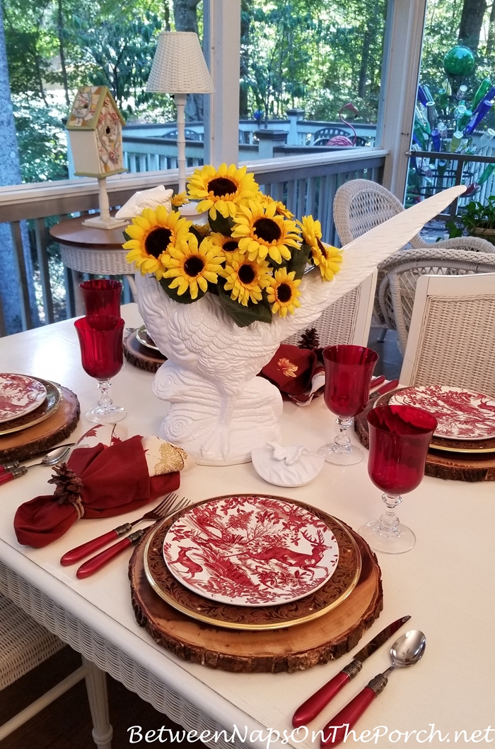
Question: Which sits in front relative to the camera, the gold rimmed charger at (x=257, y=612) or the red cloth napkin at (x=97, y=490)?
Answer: The gold rimmed charger

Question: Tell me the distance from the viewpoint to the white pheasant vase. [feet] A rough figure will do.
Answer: 5 ft

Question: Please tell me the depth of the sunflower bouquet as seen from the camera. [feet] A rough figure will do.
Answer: 5 ft

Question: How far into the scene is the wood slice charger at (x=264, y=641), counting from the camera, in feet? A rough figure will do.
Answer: 4 ft

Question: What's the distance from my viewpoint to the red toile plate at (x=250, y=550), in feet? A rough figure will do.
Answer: 4 ft

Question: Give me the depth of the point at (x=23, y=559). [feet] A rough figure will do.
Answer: 4 ft

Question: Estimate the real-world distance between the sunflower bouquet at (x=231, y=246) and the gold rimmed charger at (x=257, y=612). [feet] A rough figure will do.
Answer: 2 ft

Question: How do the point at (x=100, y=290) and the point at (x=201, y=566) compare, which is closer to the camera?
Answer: The point at (x=201, y=566)

